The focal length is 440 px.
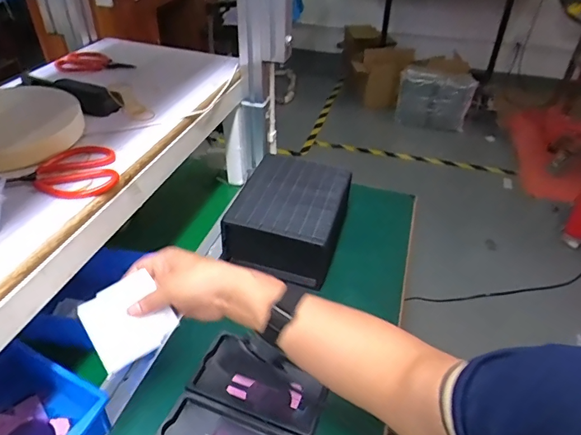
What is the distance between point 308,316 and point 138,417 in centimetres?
28.1

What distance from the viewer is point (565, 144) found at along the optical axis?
83.94 inches

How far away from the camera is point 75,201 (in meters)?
0.45

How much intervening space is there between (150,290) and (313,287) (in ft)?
0.91

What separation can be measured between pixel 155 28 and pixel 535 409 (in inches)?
101.82

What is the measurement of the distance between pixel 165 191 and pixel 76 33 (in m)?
0.32

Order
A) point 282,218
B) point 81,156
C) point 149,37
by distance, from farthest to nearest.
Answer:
point 149,37 → point 282,218 → point 81,156

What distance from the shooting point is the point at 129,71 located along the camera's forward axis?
0.72 m

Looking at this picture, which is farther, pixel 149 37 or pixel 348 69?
pixel 348 69

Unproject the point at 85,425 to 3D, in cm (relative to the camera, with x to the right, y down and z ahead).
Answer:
(-20.6, 21.0, 44.3)

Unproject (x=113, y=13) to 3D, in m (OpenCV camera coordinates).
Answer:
(-0.876, -1.012, 2.180)

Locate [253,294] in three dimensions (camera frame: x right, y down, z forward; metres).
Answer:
(-0.037, 0.077, 0.442)

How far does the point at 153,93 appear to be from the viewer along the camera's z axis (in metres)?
0.67

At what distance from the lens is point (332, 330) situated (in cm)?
44.0

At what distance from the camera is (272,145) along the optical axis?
0.87m

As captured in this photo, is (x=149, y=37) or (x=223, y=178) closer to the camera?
(x=223, y=178)

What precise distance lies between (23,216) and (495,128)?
248.0 centimetres

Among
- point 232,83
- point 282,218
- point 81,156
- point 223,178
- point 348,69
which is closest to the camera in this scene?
point 81,156

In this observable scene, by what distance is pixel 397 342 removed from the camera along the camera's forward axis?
1.453 feet

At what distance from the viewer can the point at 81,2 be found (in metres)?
0.77

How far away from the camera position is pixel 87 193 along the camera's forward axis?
17.91 inches

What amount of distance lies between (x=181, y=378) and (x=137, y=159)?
29.7 cm

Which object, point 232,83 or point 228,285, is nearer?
point 228,285
